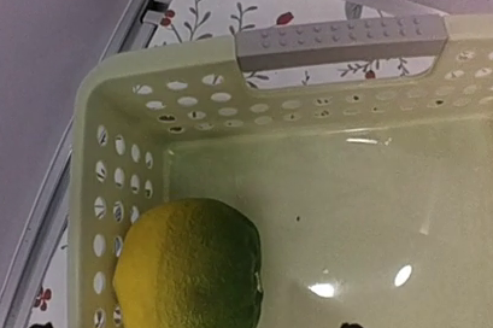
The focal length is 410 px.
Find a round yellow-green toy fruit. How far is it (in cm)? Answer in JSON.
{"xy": [188, 281], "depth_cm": 14.1}
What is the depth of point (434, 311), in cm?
16.9
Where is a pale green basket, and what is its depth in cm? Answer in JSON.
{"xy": [342, 42], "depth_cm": 13.6}
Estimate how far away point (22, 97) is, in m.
0.24
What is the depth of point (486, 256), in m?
0.17
